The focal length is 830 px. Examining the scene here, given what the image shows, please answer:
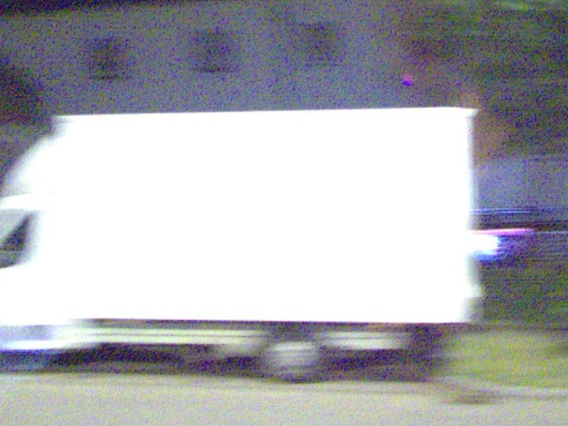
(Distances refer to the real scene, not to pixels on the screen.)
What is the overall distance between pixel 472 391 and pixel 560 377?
100cm

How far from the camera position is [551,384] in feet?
28.5

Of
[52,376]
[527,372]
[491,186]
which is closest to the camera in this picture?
[527,372]

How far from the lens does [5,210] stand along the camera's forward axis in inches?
408

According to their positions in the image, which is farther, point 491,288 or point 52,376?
point 491,288

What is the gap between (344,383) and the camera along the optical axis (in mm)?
9346

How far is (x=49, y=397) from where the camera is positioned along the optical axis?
858 cm

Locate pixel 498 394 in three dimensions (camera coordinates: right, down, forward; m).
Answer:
(2.28, 1.85, 8.62)

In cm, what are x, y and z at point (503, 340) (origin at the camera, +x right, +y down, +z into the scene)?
(297, 166, 1103)

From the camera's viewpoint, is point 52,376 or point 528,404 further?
point 52,376

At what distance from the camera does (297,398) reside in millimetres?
8280

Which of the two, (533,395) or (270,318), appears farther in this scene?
(270,318)

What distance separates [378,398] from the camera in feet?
27.0

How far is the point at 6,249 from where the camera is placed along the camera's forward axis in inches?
403

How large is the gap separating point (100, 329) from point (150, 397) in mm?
2281

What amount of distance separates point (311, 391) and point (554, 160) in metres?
15.5

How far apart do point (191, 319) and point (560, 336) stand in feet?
17.3

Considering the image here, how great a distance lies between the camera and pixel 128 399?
8.37 m

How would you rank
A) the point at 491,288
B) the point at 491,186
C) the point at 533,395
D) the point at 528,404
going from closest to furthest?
the point at 528,404
the point at 533,395
the point at 491,288
the point at 491,186

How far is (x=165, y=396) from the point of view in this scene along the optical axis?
8.53 meters

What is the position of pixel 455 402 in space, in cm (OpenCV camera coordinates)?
(171, 181, 811)

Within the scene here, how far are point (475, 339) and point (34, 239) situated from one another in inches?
226

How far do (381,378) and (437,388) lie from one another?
2.47 feet
